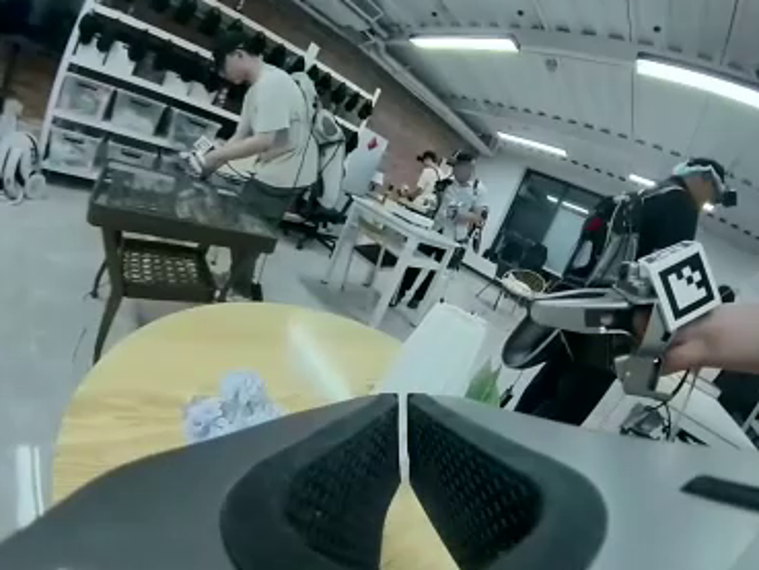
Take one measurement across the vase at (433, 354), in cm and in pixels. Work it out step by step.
True span ≈ 6.2 cm
Edges: (406, 340), (473, 376)
Span in pixels = sqrt((473 - 406)^2 + (376 - 340)^2) = 76 px
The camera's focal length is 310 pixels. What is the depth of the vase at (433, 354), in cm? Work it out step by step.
Distance = focal length * true span / span in pixels = 310 * 6.2 / 76 = 25.3 cm
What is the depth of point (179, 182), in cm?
122.6
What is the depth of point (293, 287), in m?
2.293
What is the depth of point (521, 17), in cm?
237.3
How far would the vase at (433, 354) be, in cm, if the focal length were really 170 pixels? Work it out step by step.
Distance = focal length * true span / span in pixels = 170 * 6.2 / 76 = 13.9 cm
